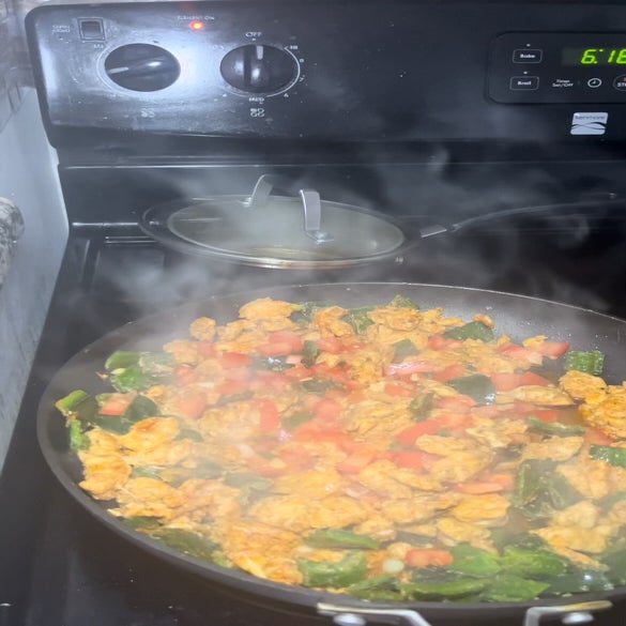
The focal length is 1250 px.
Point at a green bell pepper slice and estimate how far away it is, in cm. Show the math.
Position in the image: (334, 571)
Endpoints: (303, 575), (367, 567)
Size in the image = sqrt((367 - 303)^2 + (575 - 567)^2) = 64 px
Real size: about 3.1 cm
Depth = focal length * real size / size in the image = 1250 * 3.1 / 64 = 60.5 cm
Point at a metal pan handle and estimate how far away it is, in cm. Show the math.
Position in the image: (417, 620)
Endpoints: (321, 613), (612, 605)
Size in the image = sqrt((612 - 321)^2 + (613 - 605)^2) = 291 px
Real size: about 12.8 cm
Depth = focal length * real size / size in the image = 1250 * 12.8 / 291 = 55.0 cm
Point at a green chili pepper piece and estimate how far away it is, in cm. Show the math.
Position in the image: (443, 589)
Endpoints: (402, 592), (488, 583)
Size in the image = sqrt((488 - 402)^2 + (592 - 583)^2) = 86 px
Real size: about 4.1 cm
Depth = focal length * real size / size in the image = 1250 * 4.1 / 86 = 59.6 cm
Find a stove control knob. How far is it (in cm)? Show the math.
Position in the image: (259, 69)
Endpoints: (219, 66), (299, 71)
Size in the image = sqrt((299 - 219)^2 + (71 - 66)^2) = 80 px
Real size: about 5.4 cm
Depth = focal length * real size / size in the image = 1250 * 5.4 / 80 = 84.4 cm
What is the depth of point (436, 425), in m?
0.75
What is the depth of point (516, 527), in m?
0.66
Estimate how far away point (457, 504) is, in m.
0.68
